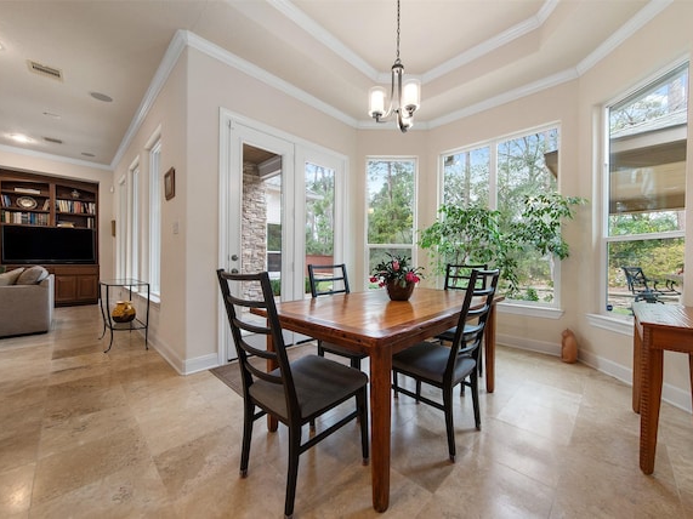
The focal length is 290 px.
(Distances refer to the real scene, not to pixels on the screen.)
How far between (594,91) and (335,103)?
2.71 meters

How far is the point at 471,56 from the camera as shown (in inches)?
120

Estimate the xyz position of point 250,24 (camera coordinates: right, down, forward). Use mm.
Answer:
(-771, -1914, 2445)

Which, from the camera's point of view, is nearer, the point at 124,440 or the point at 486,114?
the point at 124,440

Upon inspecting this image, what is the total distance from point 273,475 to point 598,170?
3.55m

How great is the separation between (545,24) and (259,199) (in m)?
3.13

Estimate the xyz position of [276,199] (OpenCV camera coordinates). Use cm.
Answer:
(-76, -66, 330)

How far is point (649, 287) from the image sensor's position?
228 cm

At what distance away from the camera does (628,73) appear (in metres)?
2.34

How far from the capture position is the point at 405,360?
65.5 inches

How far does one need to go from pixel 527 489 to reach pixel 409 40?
3.64m

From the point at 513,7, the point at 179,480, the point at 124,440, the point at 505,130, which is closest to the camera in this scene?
the point at 179,480

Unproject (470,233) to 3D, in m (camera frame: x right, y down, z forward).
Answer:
(1.42, -0.30, 3.27)

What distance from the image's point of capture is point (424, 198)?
4.13 m

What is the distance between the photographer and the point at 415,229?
4147mm

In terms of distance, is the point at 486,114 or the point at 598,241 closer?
the point at 598,241

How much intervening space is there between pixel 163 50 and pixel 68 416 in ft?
10.1

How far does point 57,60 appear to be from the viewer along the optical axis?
10.0ft

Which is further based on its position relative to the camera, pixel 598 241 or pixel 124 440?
pixel 598 241

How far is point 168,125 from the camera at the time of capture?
302cm

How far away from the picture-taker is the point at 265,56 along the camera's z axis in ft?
9.25

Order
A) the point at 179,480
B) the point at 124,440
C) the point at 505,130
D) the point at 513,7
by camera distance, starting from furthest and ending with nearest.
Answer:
the point at 505,130 → the point at 513,7 → the point at 124,440 → the point at 179,480

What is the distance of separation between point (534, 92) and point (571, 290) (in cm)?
218
